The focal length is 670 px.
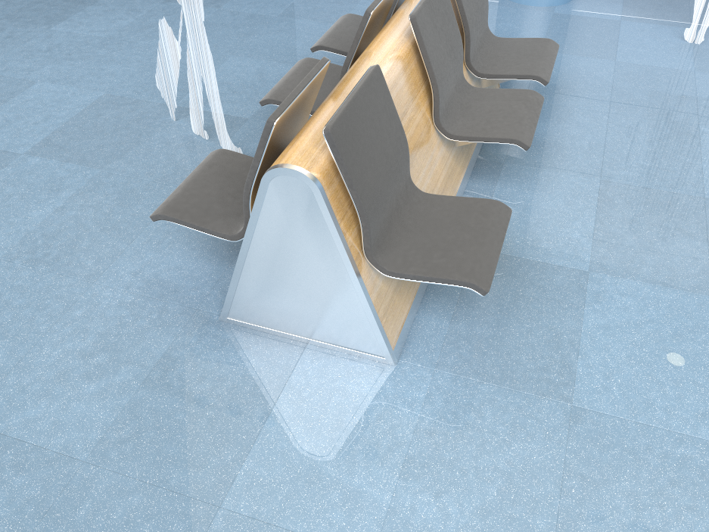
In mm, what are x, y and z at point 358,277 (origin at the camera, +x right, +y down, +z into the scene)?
(13, 38, 2262)

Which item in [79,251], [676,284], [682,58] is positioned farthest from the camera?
[682,58]

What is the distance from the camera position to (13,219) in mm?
3177

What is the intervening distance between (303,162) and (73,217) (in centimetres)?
161

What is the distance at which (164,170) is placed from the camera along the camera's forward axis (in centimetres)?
348

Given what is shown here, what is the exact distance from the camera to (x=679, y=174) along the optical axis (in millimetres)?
3415

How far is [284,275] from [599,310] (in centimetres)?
128

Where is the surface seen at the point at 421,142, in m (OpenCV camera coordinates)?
(0.28, -0.52, 2.85)

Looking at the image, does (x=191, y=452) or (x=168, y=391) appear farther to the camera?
(x=168, y=391)

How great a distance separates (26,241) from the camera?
305 centimetres

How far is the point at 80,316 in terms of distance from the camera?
106 inches

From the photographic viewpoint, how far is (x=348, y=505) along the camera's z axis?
207 centimetres

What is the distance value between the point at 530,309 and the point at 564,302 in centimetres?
15

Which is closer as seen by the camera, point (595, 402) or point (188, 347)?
point (595, 402)

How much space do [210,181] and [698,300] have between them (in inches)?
80.2

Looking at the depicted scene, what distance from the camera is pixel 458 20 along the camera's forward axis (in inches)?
134

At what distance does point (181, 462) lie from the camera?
86.3 inches

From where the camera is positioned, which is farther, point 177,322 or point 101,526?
point 177,322

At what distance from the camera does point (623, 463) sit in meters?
2.17

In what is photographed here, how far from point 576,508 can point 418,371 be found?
0.70 metres

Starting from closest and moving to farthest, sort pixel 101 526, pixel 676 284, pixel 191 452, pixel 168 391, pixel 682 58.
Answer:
pixel 101 526 → pixel 191 452 → pixel 168 391 → pixel 676 284 → pixel 682 58

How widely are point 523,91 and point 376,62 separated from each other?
96cm

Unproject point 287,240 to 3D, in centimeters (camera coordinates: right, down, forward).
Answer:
(-23, -9, 226)
